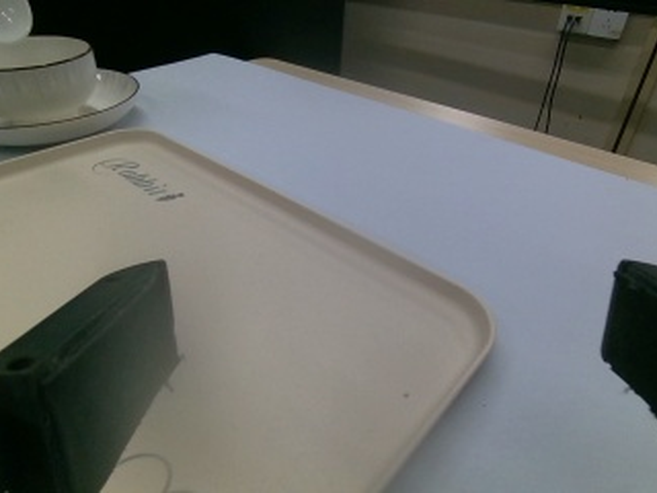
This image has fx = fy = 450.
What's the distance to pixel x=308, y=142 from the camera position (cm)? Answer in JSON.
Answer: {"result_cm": 42.2}
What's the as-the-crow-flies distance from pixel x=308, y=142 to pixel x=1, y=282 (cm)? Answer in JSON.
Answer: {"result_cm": 26.1}
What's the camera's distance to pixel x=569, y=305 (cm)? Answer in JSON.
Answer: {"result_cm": 24.7}
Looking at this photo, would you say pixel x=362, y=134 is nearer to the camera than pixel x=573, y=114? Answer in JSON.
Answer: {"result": true}
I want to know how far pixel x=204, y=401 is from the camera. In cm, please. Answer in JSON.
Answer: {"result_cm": 20.1}
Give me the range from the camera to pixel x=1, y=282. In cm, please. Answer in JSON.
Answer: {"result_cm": 26.7}
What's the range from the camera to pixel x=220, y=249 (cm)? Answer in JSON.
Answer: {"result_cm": 28.8}
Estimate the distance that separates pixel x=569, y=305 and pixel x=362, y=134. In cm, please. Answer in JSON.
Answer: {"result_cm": 26.1}
